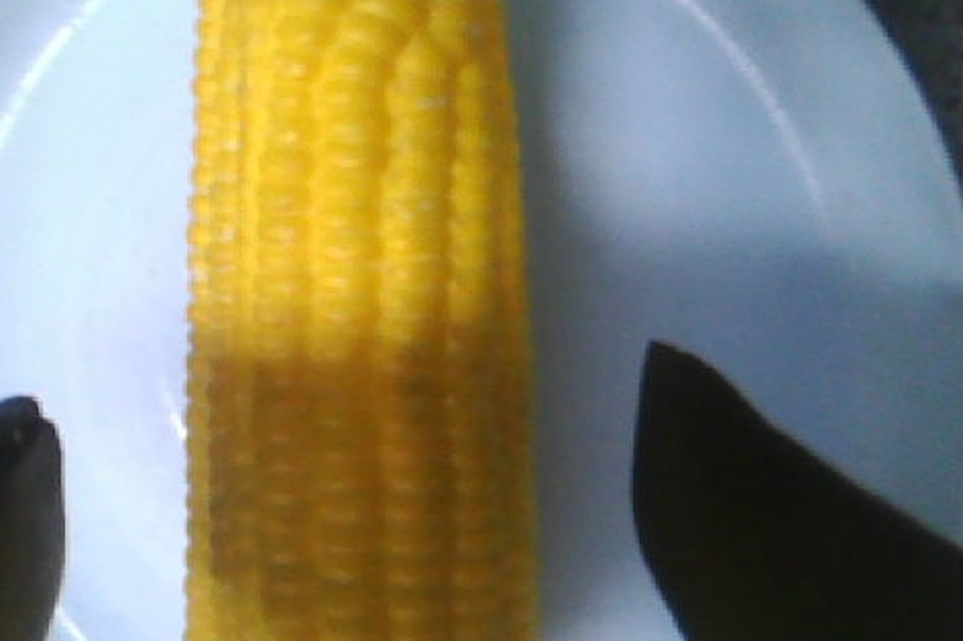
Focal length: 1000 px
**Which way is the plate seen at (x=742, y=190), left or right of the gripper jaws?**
right

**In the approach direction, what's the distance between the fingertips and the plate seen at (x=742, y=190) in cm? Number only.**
4.3

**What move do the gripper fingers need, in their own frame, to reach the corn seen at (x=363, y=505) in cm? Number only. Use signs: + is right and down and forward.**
[0.0, 1.0, 0.5]

